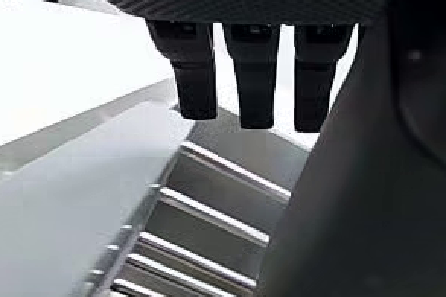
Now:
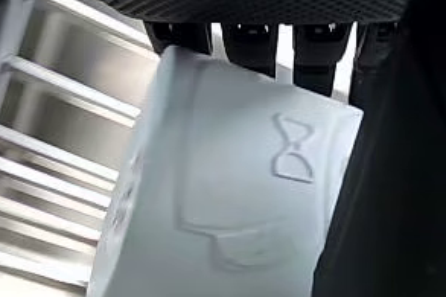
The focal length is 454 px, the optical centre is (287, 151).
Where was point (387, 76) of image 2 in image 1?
on the gripper
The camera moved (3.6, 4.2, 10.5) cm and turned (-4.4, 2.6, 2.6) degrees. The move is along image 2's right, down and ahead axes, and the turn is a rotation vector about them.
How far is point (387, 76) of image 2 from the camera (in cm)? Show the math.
Match in image 1: it moves with the camera, so can't triangulate
Depth ~ 5.6 cm
